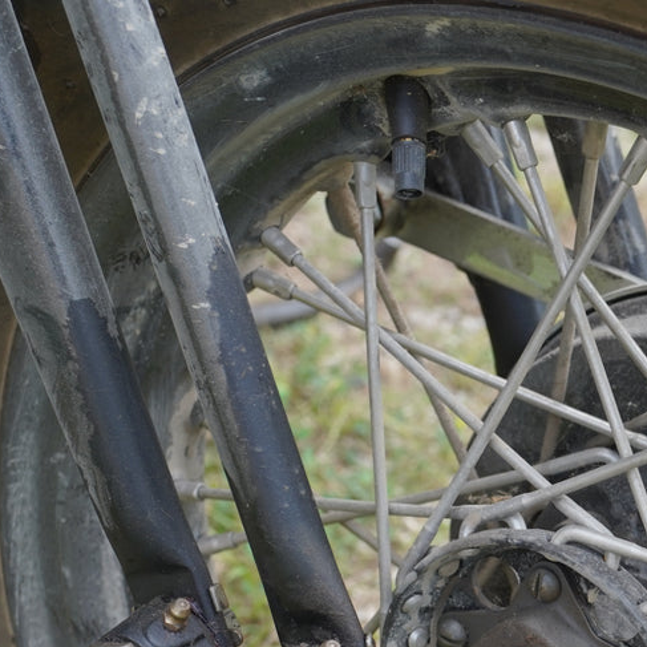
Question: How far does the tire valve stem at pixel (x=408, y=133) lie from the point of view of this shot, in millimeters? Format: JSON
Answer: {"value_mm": 860}

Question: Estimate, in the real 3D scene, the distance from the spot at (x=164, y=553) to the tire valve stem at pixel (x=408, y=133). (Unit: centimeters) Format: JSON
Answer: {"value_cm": 16.2}

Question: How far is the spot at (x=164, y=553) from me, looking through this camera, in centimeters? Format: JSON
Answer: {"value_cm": 86.0}

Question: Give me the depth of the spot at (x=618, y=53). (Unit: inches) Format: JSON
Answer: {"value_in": 31.2}

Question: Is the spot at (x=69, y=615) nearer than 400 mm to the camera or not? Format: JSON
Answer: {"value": false}

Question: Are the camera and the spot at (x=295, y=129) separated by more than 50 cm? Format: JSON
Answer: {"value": true}

